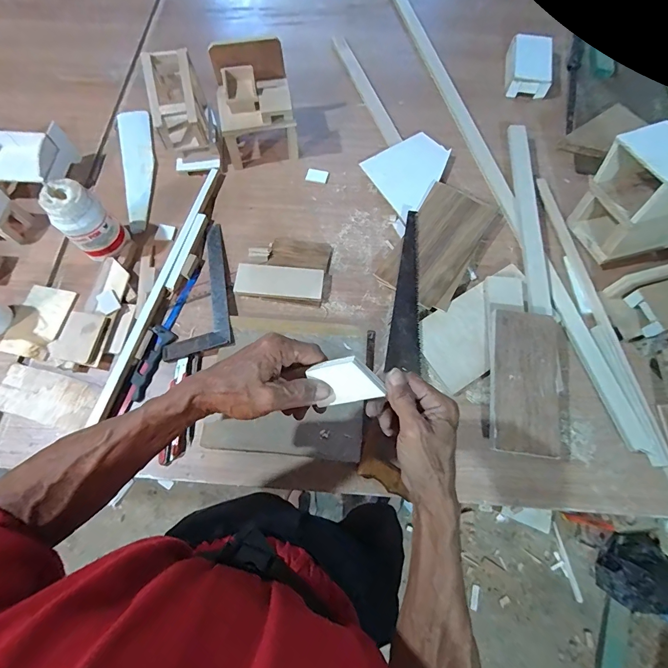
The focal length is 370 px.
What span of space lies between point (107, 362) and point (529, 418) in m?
0.656

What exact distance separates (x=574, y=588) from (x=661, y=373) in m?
0.899

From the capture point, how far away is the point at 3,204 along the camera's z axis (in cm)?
63.5

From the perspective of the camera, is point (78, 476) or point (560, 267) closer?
point (78, 476)

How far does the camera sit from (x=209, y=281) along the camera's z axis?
64.4 centimetres

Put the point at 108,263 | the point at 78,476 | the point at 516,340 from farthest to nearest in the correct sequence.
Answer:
the point at 108,263 → the point at 516,340 → the point at 78,476

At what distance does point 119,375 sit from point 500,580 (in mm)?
1221

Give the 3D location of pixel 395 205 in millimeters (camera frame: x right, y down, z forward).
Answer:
(114, -238, 688)

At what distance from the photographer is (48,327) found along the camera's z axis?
61.7 cm

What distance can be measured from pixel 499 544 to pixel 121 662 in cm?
123.9

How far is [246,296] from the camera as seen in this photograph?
635 millimetres

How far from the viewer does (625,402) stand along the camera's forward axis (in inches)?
22.14

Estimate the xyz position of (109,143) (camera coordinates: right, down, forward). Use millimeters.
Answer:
(-466, -395, 771)

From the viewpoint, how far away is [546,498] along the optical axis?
20.43 inches

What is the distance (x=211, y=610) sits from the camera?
0.268 metres

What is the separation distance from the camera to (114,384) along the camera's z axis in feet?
1.867

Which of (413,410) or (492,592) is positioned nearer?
(413,410)

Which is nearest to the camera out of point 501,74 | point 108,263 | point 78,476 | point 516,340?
point 78,476

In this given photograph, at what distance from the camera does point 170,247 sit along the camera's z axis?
667mm

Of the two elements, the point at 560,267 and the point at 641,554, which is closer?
the point at 560,267

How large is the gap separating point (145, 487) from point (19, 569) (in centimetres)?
110.3

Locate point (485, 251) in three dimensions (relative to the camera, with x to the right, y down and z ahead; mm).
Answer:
(272, -148, 666)

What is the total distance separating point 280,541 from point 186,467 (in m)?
0.213
